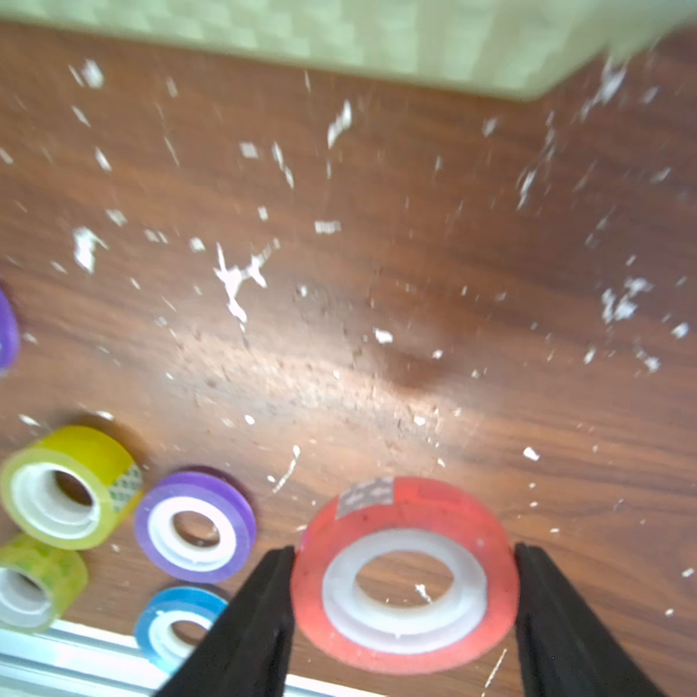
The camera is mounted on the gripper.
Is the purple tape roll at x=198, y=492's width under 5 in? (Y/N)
Y
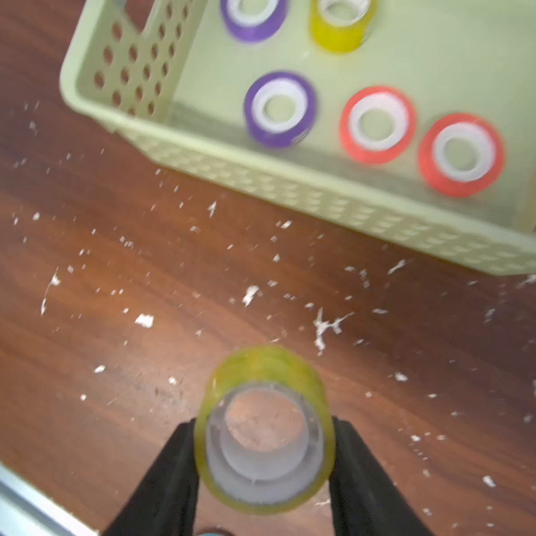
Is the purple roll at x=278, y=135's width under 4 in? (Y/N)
Y
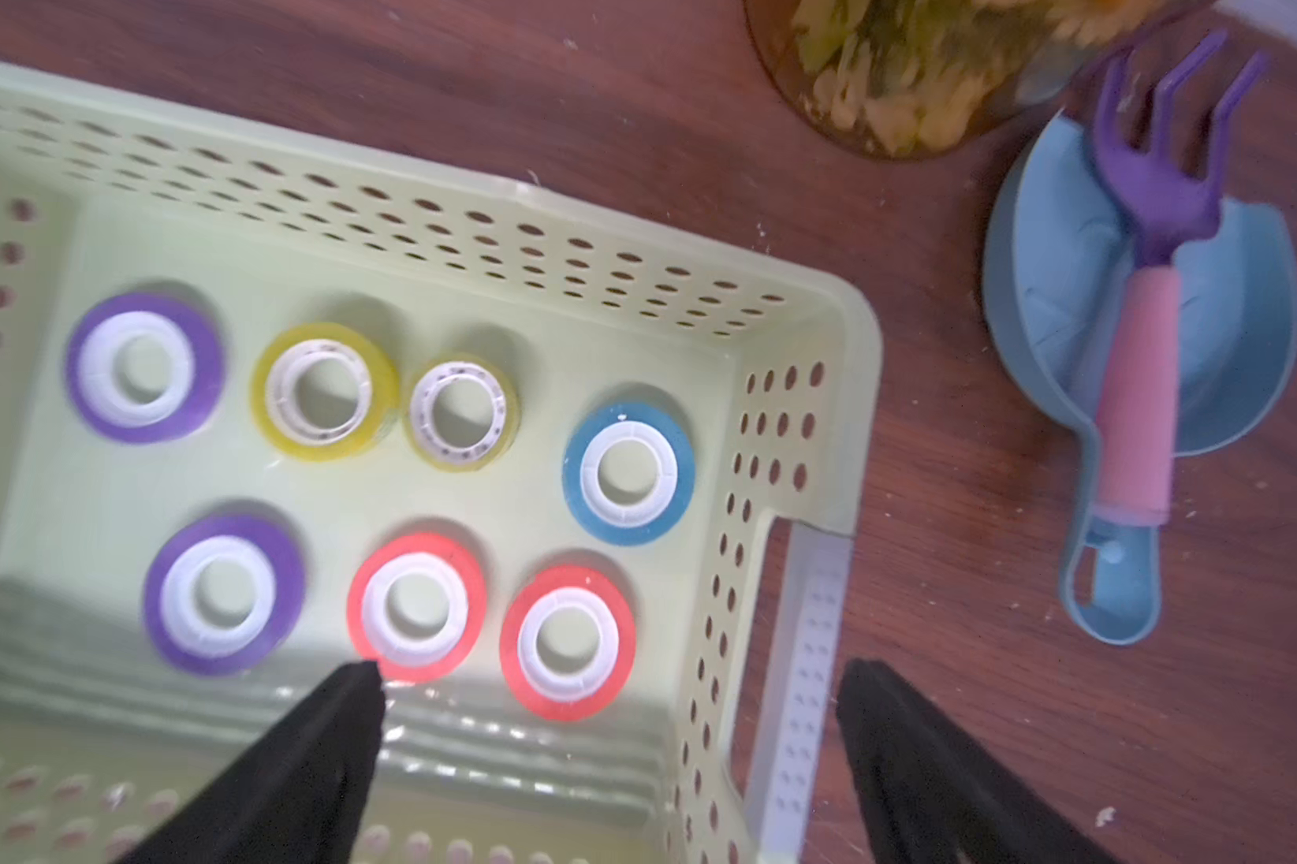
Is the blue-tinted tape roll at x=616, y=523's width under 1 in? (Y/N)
N
